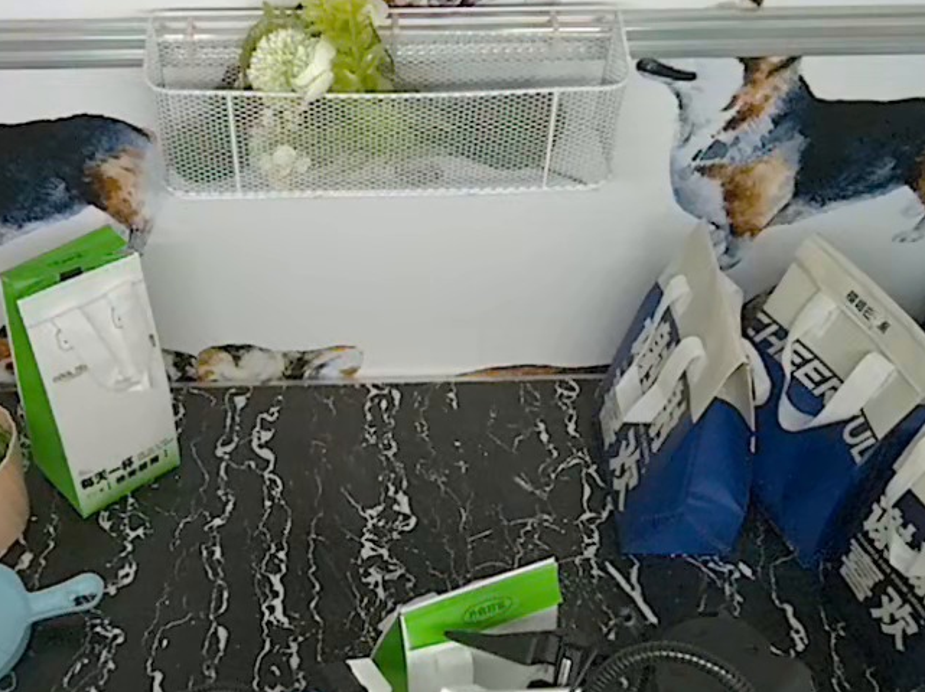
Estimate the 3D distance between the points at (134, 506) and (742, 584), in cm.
62.1
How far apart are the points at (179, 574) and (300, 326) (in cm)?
33.6
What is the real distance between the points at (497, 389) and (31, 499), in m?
0.530
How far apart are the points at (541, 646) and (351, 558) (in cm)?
46.6
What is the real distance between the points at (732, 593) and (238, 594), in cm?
48.5
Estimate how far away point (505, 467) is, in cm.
117.3
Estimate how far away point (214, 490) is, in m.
1.146
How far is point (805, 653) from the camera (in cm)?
101.3
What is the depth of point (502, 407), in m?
1.230
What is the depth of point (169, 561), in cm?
108.9
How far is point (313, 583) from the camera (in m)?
1.066
